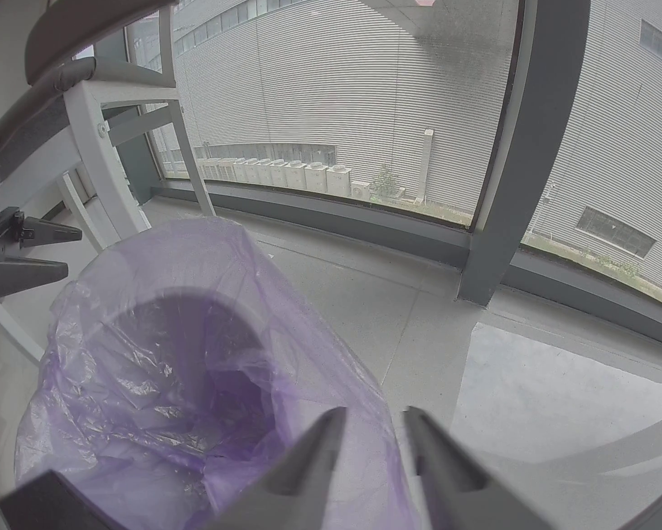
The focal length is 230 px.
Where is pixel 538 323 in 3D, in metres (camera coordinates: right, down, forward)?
(0.392, 0.106, 0.331)

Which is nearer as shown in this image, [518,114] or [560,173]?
[518,114]

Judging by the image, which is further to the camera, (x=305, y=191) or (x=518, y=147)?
(x=305, y=191)

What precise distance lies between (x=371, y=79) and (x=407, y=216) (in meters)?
0.31

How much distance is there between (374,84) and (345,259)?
0.37 meters

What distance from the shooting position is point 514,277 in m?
0.39

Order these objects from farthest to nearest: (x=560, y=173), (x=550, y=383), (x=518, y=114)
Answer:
(x=560, y=173) → (x=550, y=383) → (x=518, y=114)

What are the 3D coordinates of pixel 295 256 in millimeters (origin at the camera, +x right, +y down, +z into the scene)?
(-84, -19, 559)

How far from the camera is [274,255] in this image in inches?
22.54

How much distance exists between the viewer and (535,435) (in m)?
0.20

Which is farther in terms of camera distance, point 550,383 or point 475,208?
point 475,208

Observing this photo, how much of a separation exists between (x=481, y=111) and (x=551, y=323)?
1.391 feet

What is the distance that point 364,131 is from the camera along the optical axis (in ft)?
1.57

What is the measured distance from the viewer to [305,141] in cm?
57.5

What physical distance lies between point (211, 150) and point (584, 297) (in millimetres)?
1154

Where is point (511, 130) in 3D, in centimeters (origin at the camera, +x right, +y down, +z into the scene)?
(21.5, -17.5, 21.9)

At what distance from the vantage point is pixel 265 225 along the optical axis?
0.69 meters

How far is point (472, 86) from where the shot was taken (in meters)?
0.31

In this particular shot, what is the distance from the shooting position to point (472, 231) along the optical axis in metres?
0.45

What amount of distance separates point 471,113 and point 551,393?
0.50 meters

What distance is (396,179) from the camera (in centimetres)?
50.4

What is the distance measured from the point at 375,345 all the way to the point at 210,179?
899 millimetres

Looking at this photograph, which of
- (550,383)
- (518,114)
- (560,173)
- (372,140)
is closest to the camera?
(518,114)
